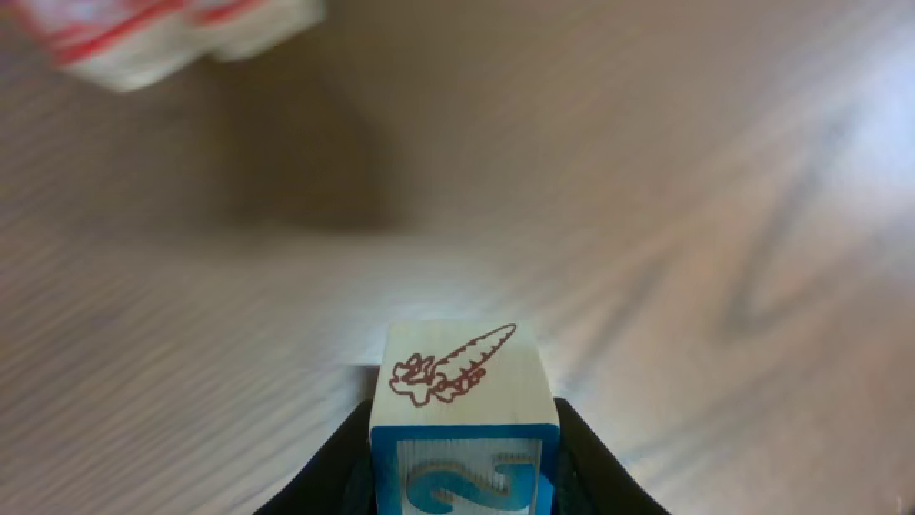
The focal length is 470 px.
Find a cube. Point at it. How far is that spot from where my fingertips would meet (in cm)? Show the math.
Where the fingertips would meet: pixel (456, 422), depth ≈ 9.5 cm
Cube: pixel (465, 419), depth ≈ 7.0 cm
Forward = object depth − fingertip depth = 7.0 − 9.5 = -2.5 cm
Right of the fingertips ≈ 0.2 cm
Down from the fingertips ≈ -0.9 cm
Straight-line distance = √(forward² + right² + down²) = √((-2.5)² + 0.2² + (-0.9)²) = 2.7 cm
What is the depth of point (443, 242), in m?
0.17
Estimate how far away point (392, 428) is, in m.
0.07
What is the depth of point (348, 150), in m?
0.15
